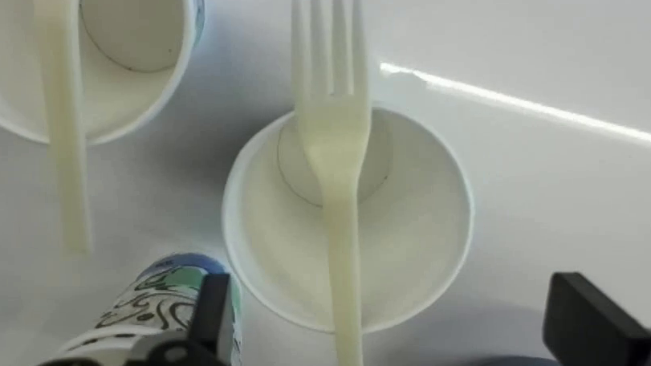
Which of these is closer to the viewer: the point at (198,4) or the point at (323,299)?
The point at (323,299)
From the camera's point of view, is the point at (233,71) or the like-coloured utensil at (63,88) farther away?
The point at (233,71)
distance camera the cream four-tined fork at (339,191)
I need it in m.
0.19 m
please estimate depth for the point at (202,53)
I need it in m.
0.30 m
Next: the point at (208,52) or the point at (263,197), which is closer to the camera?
The point at (263,197)
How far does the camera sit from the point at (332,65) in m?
0.18 m
